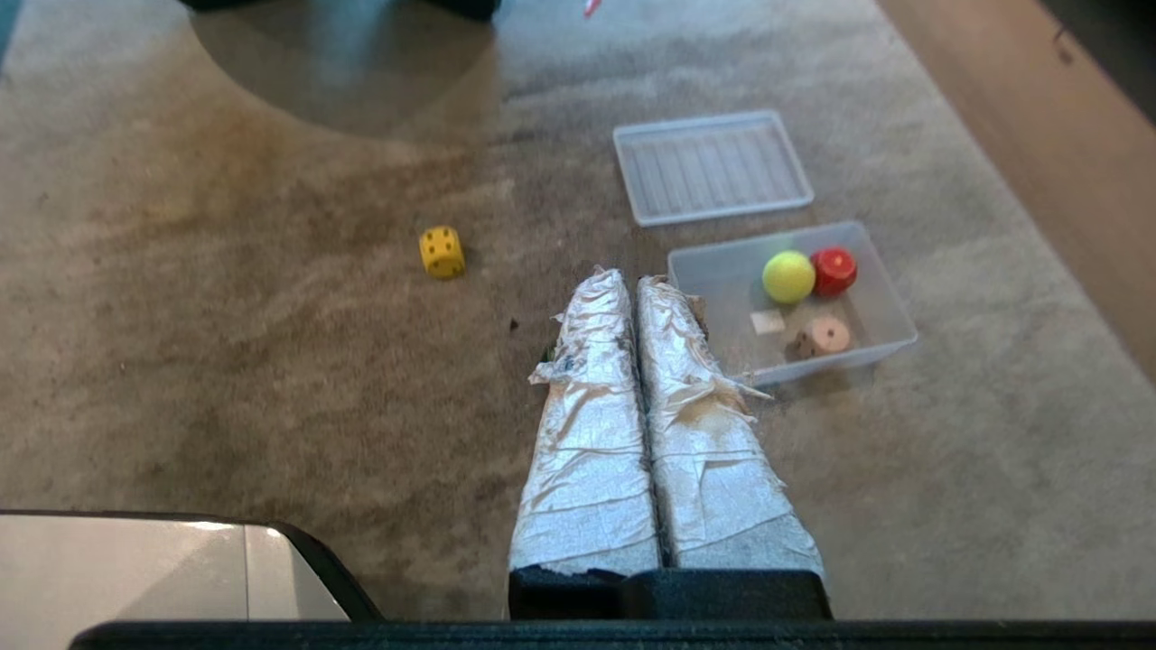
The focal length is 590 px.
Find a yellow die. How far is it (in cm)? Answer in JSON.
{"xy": [443, 258], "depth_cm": 76.0}
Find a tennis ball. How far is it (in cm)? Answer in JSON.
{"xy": [788, 272], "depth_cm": 74.4}
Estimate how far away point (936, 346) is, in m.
0.77
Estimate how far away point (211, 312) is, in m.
0.77
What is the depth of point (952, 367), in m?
0.76
